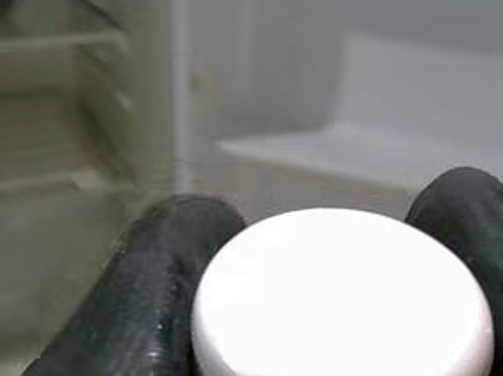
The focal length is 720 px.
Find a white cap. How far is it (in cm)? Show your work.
Location: (342, 329)
Edge pixels: (199, 373), (486, 373)
Size in pixels = 486 - 199 = 287 px
Physical size ~ 2.6 cm
Distance = focal length * physical size / size in pixels = 720 * 2.6 / 287 = 6.5 cm
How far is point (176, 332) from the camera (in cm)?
6.6
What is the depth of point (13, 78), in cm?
96.4
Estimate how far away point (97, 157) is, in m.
0.838
